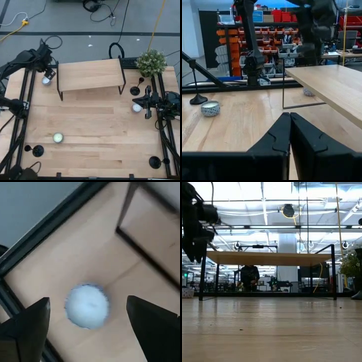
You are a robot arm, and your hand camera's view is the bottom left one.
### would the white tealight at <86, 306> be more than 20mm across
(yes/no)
Yes

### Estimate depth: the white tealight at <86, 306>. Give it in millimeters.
209

